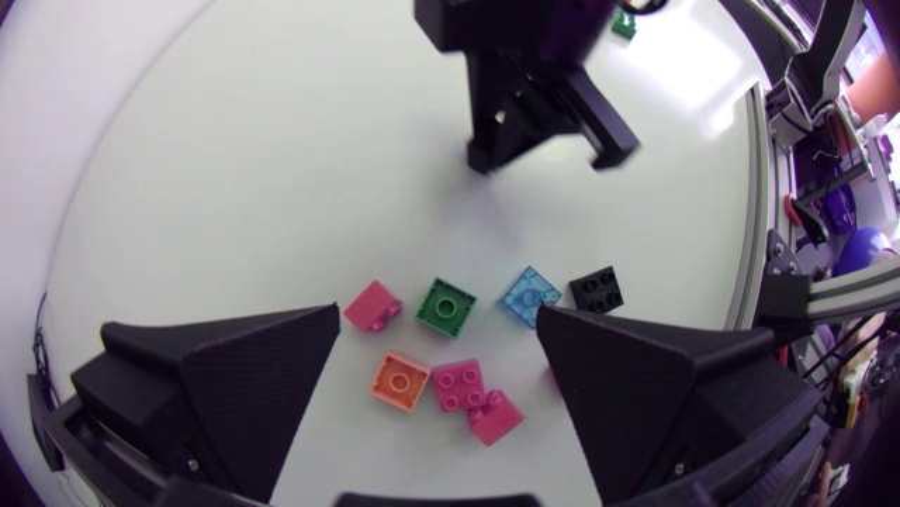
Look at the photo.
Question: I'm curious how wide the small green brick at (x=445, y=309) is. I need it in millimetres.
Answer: 30 mm

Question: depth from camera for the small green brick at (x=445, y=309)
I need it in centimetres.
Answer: 21.0 cm

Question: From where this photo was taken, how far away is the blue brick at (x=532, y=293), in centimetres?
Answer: 20.5 cm

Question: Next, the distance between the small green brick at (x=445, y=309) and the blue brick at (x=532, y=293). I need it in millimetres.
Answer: 60 mm

